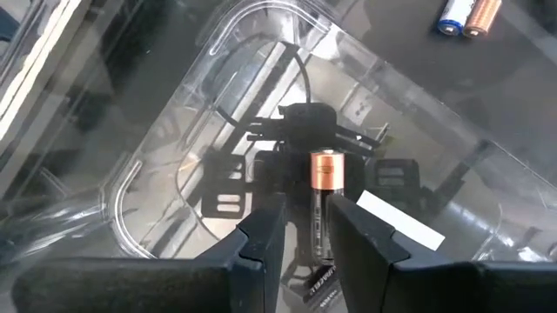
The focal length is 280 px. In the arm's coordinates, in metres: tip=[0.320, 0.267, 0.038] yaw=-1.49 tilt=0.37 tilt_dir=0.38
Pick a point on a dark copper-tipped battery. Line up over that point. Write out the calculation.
Dark copper-tipped battery: pixel (327, 159)
Going straight down, the gripper lands at: (308, 201)
Gap right in the image: about 0.008 m
Gap up in the image: about 0.018 m
Image right, in the arm's axes = (cos(yaw), sin(yaw)) = (cos(-1.49), sin(-1.49)) = (0.081, -0.997)
Image up, in the arm's axes = (-sin(yaw), cos(yaw)) = (0.997, 0.081)
Move = gap right * image right + gap up * image up = 0.008 * (0.081, -0.997) + 0.018 * (0.997, 0.081) = (0.019, -0.007) m
Goal = tip + move = (0.320, 0.267) + (0.019, -0.007) = (0.339, 0.260) m
Length of the move = sqrt(0.019^2 + (-0.007)^2) = 0.02025 m
Lined up already (within 0.02 m)? 0.02025 >= 0.02, so no
